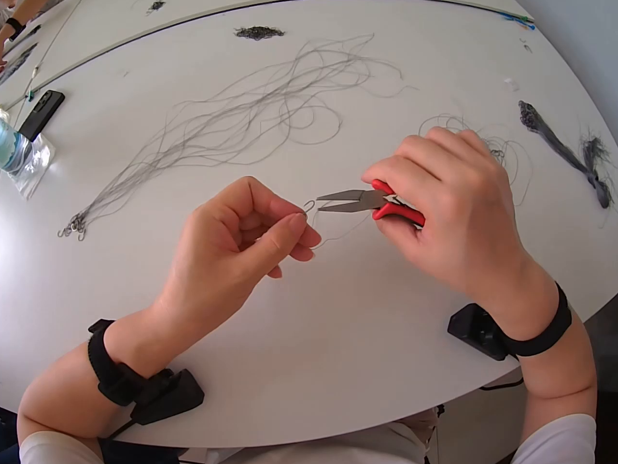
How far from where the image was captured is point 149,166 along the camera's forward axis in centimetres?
29.4

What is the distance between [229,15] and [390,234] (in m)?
0.433

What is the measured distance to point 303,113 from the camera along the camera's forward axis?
31.5cm

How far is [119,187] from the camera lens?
0.287 m

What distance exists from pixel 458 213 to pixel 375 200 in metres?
0.058

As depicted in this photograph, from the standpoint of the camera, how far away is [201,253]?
0.170 meters

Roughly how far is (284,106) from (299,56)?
95 mm

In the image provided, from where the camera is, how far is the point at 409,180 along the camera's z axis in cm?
16.5

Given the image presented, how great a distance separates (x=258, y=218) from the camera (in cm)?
21.4

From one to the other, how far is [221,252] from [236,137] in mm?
173

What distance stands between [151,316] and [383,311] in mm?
186

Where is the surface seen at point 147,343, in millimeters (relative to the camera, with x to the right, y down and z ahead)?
(-105, 74, 165)

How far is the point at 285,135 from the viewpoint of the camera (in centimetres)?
30.7

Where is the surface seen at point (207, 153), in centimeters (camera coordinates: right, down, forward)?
(-10.9, -8.5, 29.8)

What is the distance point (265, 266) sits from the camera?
180mm

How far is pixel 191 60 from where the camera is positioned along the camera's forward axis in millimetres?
345

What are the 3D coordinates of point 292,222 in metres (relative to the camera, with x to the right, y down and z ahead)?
(-0.011, -0.006, 0.194)

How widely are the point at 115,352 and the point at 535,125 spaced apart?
1.811ft
